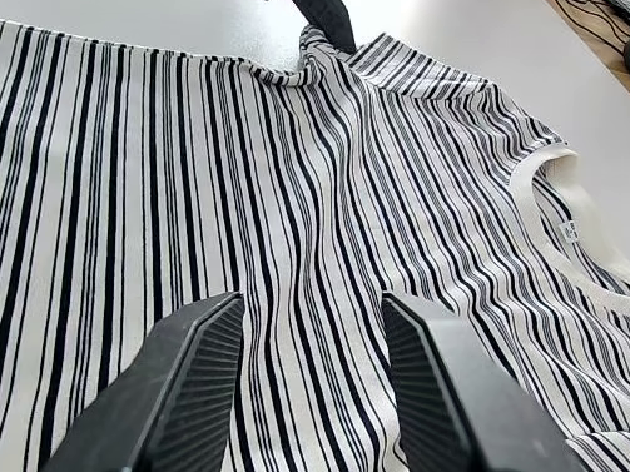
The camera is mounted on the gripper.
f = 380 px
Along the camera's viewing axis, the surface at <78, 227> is 7.4 inches out.
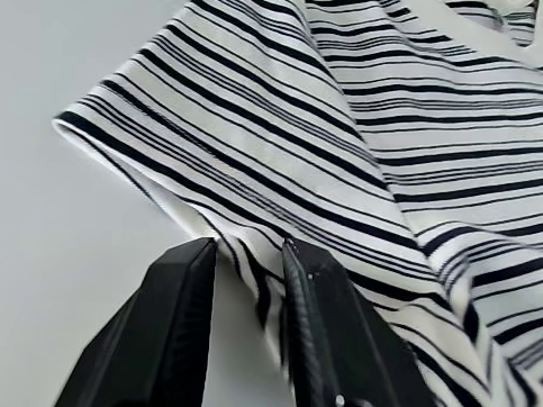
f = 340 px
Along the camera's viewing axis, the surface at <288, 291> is 3.1 inches out.
